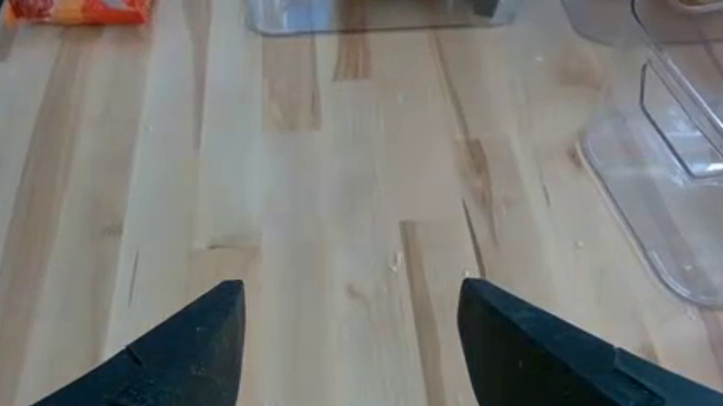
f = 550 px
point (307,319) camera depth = 31.8 centimetres
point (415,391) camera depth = 29.9 centimetres
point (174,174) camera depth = 37.1 centimetres
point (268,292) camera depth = 32.6 centimetres
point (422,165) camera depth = 38.6 centimetres
